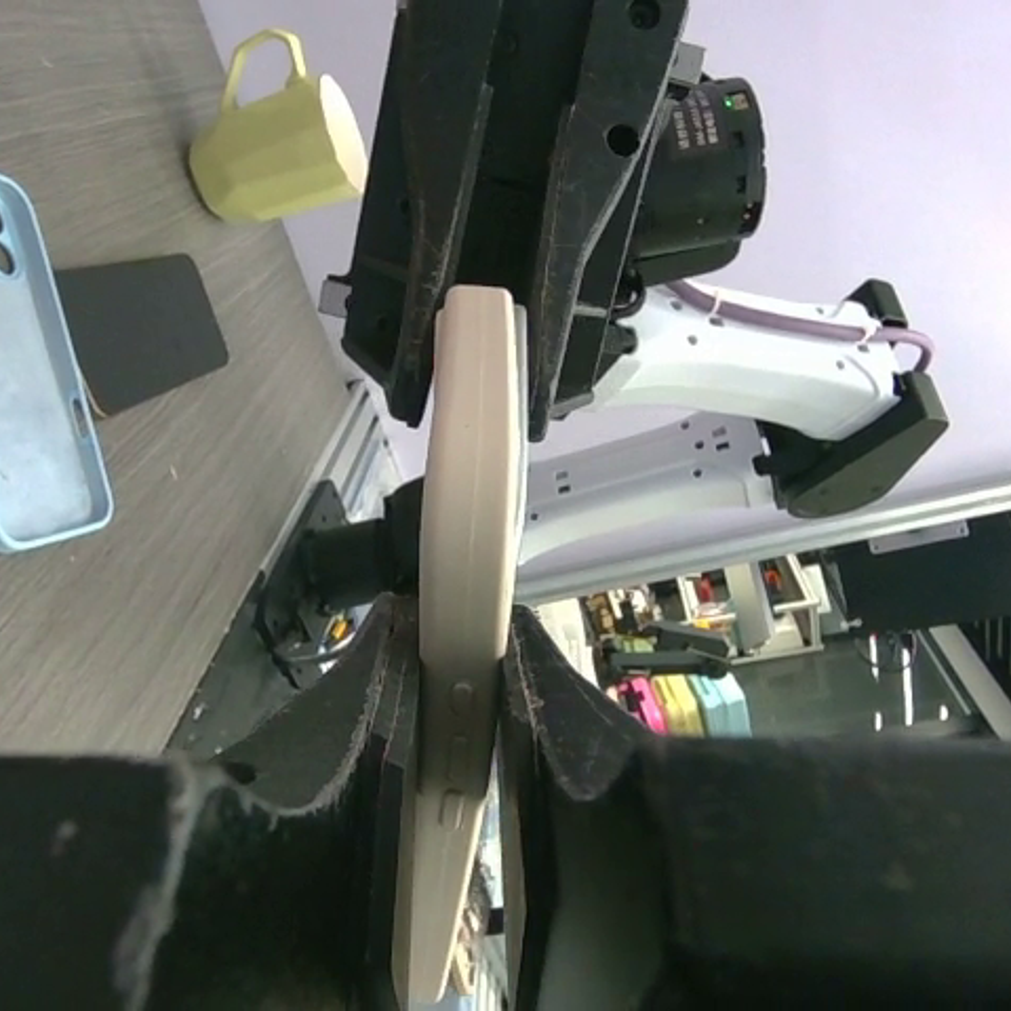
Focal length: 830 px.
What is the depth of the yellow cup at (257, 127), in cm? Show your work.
Actual size ≈ 11.5 cm
Edge pixels: (192, 146), (349, 103)
Apparent size = √((349 - 192)² + (146 - 103)²) = 163 px
Distance from the camera = focal length · actual size / apparent size = 830 · 11.5 / 163 = 58.6 cm
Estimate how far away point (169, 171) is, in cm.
55.9
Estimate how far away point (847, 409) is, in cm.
43.6
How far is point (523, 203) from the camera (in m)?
0.198
